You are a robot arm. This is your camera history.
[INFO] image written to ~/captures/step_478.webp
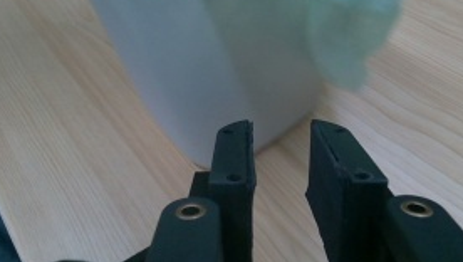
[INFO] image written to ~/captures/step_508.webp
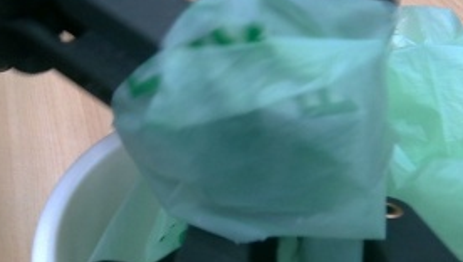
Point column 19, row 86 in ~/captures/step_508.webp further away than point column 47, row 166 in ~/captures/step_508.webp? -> yep
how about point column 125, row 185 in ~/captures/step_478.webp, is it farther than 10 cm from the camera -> yep
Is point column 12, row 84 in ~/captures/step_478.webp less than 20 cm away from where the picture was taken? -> nope
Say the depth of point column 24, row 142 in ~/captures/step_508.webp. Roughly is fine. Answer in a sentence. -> Point column 24, row 142 in ~/captures/step_508.webp has a depth from the camera of 31 cm.
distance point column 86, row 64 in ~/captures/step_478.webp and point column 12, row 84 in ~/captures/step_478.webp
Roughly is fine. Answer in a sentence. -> The direct distance between point column 86, row 64 in ~/captures/step_478.webp and point column 12, row 84 in ~/captures/step_478.webp works out to 6 cm.
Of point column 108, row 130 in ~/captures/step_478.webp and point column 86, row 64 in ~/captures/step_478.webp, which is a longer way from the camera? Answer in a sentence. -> Out of point column 108, row 130 in ~/captures/step_478.webp and point column 86, row 64 in ~/captures/step_478.webp, the one further from the camera is point column 86, row 64 in ~/captures/step_478.webp.
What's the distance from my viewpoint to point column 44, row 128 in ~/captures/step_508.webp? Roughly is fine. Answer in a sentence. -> The depth of point column 44, row 128 in ~/captures/step_508.webp is 31 cm.
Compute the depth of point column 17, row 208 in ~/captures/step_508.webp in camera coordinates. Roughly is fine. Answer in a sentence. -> The distance from the camera to point column 17, row 208 in ~/captures/step_508.webp is 27 cm.
